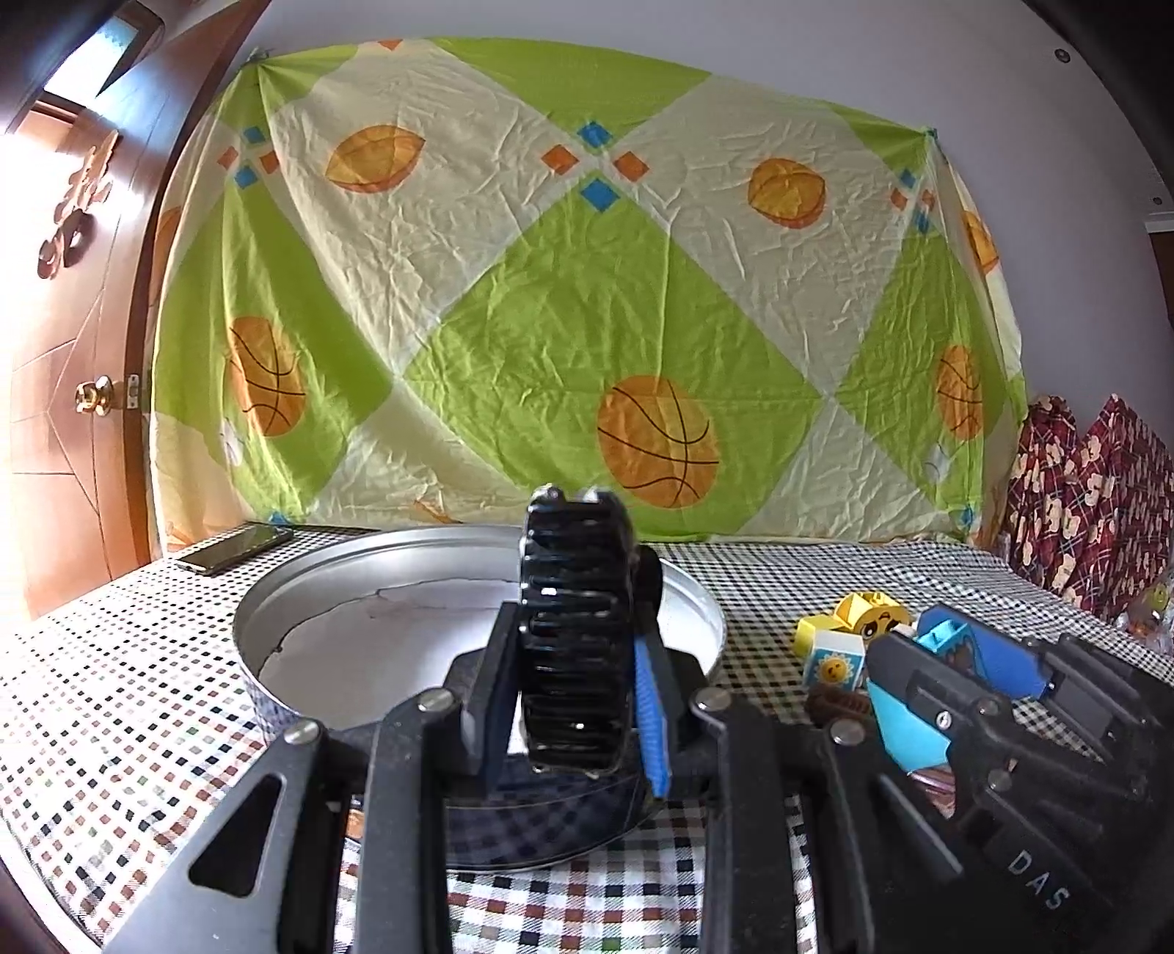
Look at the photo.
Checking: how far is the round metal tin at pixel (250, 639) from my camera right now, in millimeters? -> Maybe 189 millimeters.
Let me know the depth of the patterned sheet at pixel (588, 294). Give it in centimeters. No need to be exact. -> About 48 centimeters from the camera.
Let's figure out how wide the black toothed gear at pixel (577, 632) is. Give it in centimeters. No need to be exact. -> Maybe 3 centimeters.
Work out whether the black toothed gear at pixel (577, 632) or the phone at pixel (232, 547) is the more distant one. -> I think the phone.
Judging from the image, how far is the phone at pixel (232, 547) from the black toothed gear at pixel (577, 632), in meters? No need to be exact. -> approx 0.51 meters
